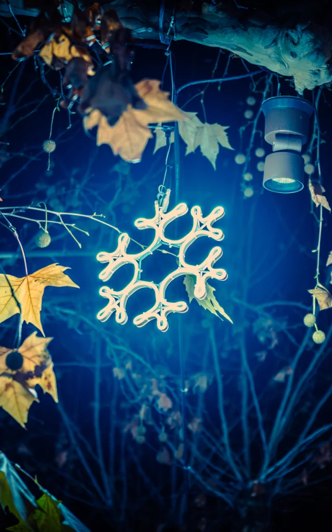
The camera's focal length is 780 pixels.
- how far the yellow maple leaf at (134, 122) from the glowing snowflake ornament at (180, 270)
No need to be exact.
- 42cm.
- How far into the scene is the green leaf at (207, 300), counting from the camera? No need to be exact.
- 195cm.
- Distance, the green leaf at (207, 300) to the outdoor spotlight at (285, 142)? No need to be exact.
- 45cm.
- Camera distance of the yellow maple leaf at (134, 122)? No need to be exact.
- 160cm.
